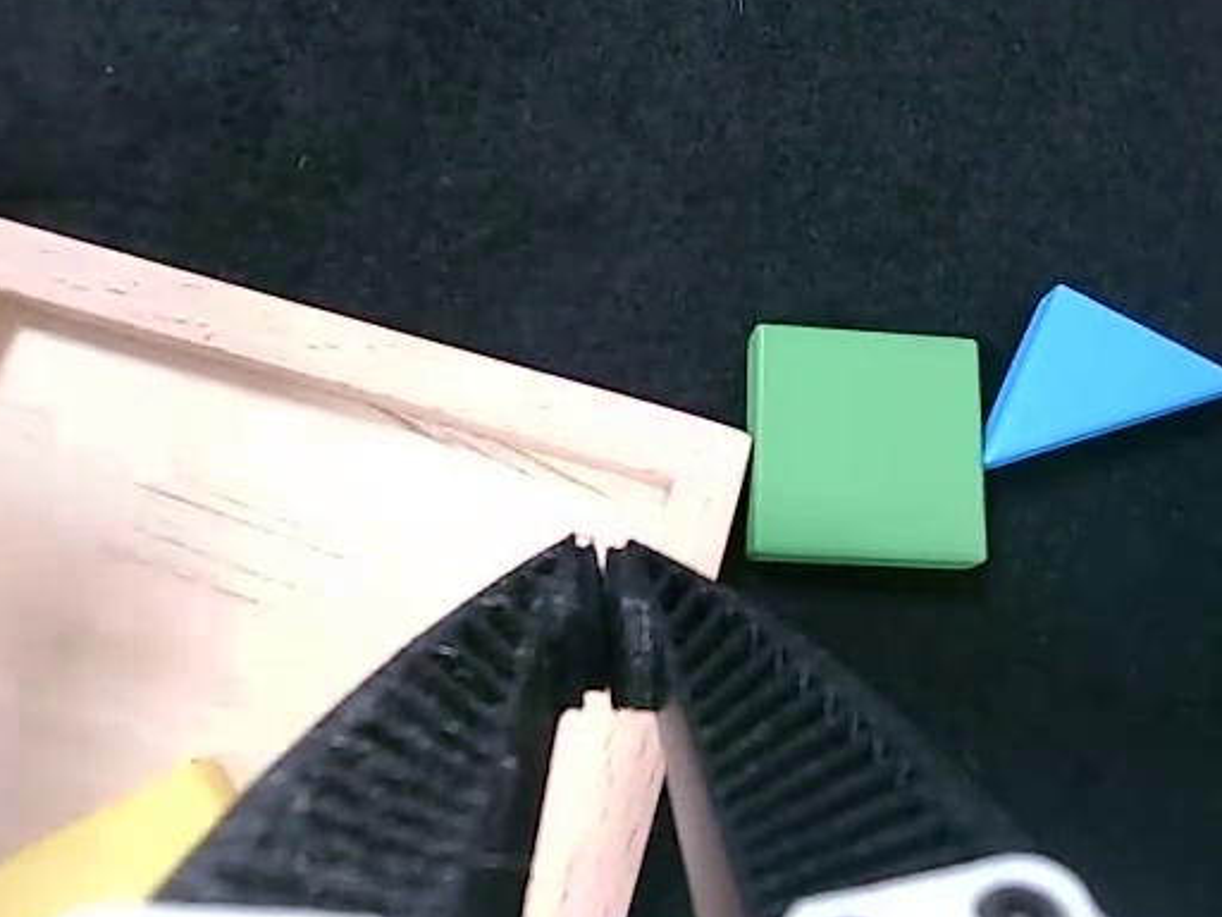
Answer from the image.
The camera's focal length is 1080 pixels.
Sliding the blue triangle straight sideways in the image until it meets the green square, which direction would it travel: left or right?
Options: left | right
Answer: left
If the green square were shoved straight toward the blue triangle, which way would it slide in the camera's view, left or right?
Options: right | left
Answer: right
